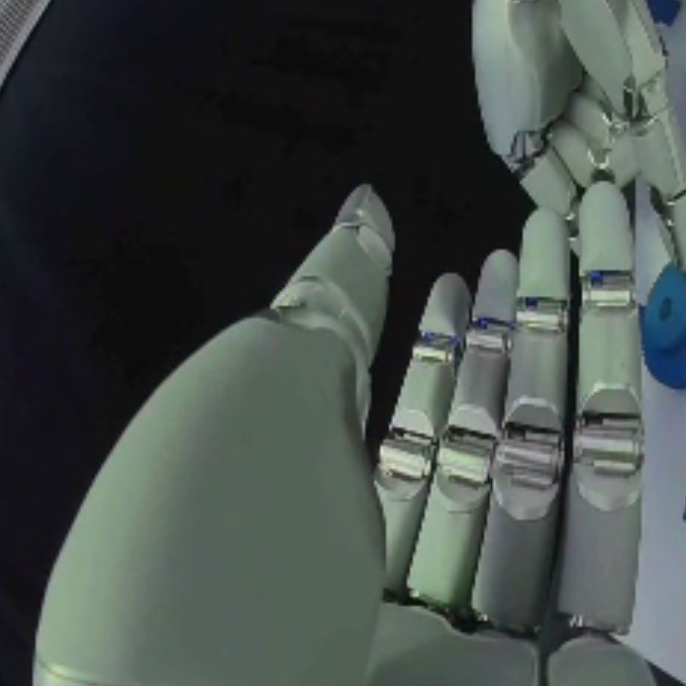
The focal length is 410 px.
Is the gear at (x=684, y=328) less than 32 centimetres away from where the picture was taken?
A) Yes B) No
A

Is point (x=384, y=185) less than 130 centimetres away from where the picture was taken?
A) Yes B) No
A

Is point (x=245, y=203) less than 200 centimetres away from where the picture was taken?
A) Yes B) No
A

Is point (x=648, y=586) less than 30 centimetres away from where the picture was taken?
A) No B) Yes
B

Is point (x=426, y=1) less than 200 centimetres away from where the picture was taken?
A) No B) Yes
B

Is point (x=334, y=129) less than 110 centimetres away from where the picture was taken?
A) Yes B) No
A

